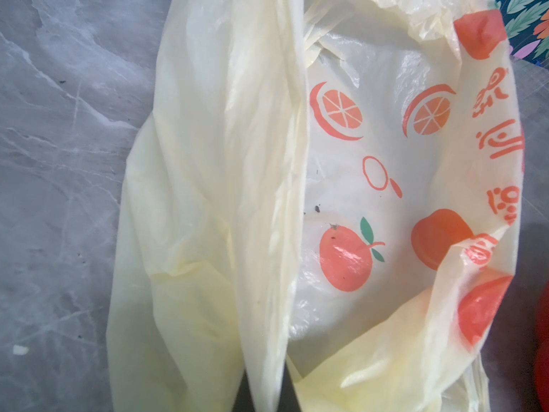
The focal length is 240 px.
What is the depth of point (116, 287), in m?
0.12
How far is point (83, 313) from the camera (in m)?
0.12
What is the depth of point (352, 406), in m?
0.10
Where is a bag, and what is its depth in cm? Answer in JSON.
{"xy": [318, 225], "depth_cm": 17.2}
